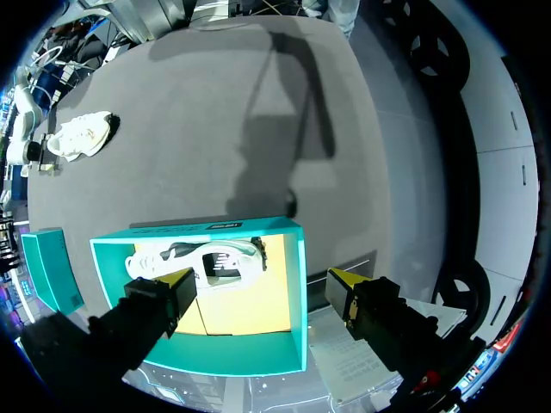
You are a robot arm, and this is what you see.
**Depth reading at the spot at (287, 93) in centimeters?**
About 35.2 centimetres

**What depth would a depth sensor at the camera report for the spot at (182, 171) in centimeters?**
About 34.6 centimetres

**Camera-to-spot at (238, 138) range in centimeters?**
About 35.1 centimetres

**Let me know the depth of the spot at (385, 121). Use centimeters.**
About 37.5 centimetres

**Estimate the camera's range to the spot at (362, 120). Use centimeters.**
About 36.9 centimetres

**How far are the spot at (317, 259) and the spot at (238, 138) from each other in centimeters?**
About 30.3 centimetres

